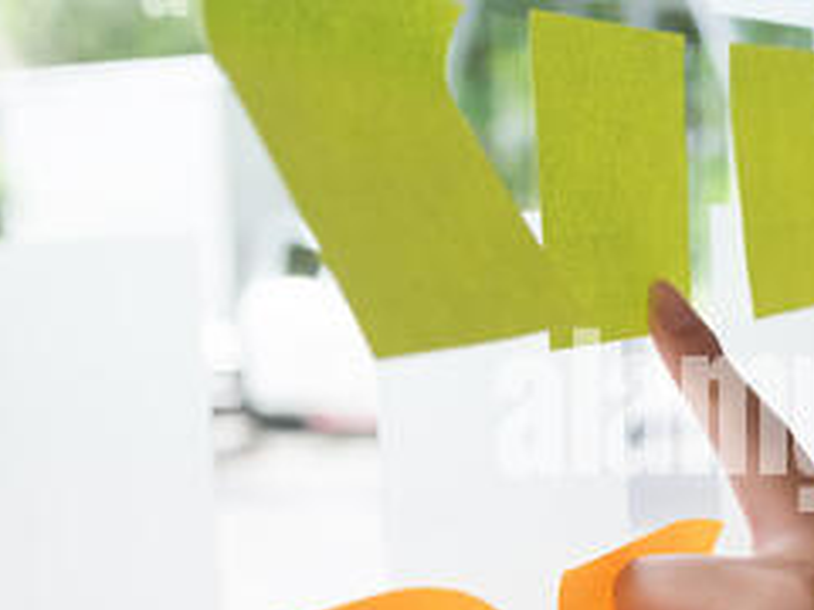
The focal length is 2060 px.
The real-world length of the green sticky note at (x=612, y=167) comes to approximately 0.072 metres.
